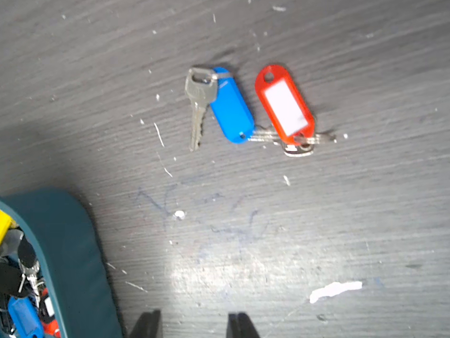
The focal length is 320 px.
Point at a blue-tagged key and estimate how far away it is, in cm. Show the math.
Pixel: (230, 109)
Edges: (218, 85), (246, 141)
Span in the image = sqrt((246 - 218)^2 + (141 - 85)^2) = 63 px
Actual span ≈ 3.9 cm
Depth = focal length * actual span / span in the image = 320 * 3.9 / 63 = 19.8 cm
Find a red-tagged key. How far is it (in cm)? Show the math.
Pixel: (274, 87)
Edges: (265, 67), (301, 136)
Span in the image = sqrt((301 - 265)^2 + (136 - 67)^2) = 78 px
Actual span ≈ 4.6 cm
Depth = focal length * actual span / span in the image = 320 * 4.6 / 78 = 18.9 cm
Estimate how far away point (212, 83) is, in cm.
20.9
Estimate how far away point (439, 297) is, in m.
0.18
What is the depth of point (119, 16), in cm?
23.3
